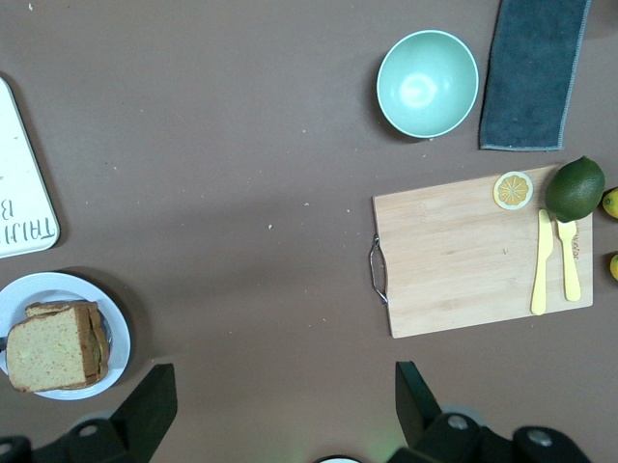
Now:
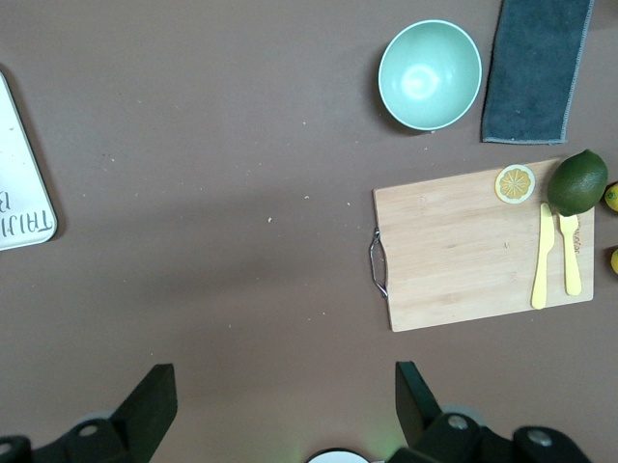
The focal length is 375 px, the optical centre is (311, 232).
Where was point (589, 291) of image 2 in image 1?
[588, 297]
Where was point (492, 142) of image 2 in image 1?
[490, 149]
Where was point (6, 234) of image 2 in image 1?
[9, 242]
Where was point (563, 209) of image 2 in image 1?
[561, 215]
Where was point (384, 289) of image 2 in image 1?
[384, 296]
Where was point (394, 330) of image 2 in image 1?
[394, 336]
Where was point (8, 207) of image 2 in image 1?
[11, 215]
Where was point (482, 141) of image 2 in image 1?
[480, 148]
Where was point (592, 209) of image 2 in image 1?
[590, 215]
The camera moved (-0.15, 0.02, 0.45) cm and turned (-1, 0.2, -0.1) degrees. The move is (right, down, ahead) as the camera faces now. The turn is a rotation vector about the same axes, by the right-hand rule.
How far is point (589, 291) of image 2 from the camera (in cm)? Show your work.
Same point in image 1: (588, 297)
Lens distortion: small
Without the rotation = (588, 297) rotated by (1, -0.2, 0.1) degrees = (585, 291)
Parallax in x = 585 - 589 = -4 px, too small to triangulate
Estimated depth ≈ 59.6 cm
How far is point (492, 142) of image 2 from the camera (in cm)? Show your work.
Same point in image 1: (490, 149)
Lens distortion: small
Without the rotation = (490, 149) rotated by (1, -0.2, 0.1) degrees = (489, 143)
Parallax in x = 489 - 492 = -3 px, too small to triangulate
Estimated depth ≈ 55.0 cm
